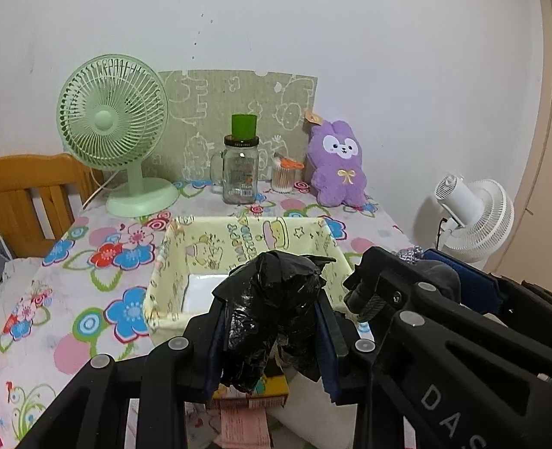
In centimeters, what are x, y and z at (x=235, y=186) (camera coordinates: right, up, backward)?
(-8.4, 8.0, -54.3)

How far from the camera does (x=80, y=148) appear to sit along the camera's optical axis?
366 mm

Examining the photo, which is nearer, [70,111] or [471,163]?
[70,111]

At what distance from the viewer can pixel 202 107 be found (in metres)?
0.584

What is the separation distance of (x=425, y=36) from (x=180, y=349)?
887 mm

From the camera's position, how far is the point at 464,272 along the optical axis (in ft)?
0.354

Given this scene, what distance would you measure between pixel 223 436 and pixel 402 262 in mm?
193

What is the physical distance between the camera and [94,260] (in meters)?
0.368

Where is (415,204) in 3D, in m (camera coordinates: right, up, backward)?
(0.490, 0.071, -0.838)

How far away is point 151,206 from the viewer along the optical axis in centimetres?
51.2

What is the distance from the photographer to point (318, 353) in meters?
0.089

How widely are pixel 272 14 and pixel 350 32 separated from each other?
8.01 inches

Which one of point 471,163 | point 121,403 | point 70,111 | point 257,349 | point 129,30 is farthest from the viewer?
point 471,163

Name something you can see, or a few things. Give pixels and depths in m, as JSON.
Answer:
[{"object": "yellow box", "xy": [253, 243], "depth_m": 0.343}, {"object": "jar", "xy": [240, 172], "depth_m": 0.532}]

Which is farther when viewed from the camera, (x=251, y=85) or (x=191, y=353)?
(x=251, y=85)

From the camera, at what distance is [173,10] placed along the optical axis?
17.17 inches

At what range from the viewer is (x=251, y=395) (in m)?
0.188

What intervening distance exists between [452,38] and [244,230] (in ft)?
2.860
